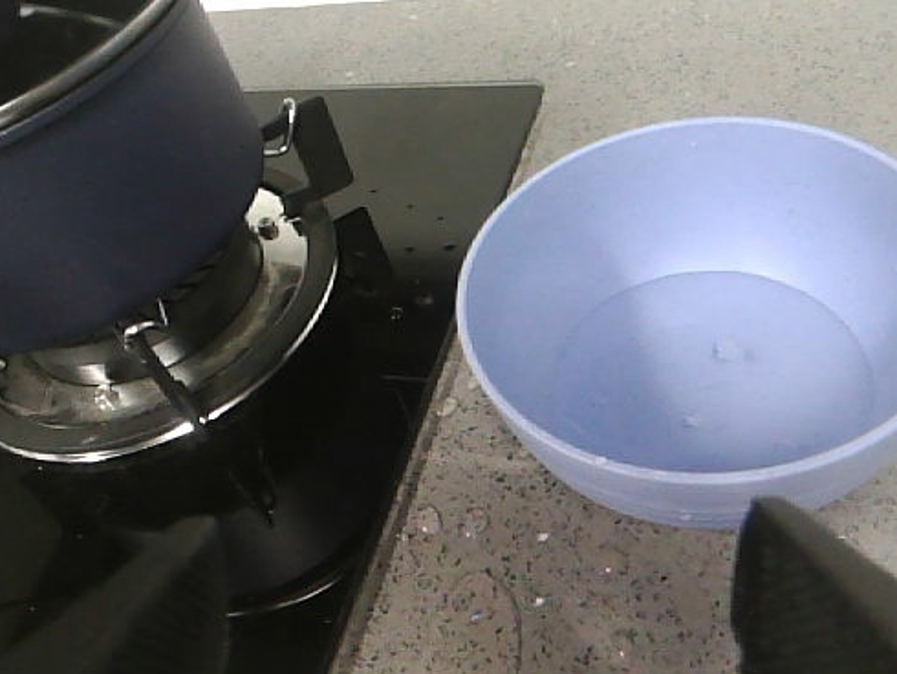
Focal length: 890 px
Suppose a toy car drives from the pot located at (77,138) straight to the photo's left side. Does it have to cross the middle of the photo?
[a] no
[b] yes
a
For someone facing the lens head-on, which arm, right or left, could reach the pot located at (77,138) without crossing their body?
[a] left
[b] right
b
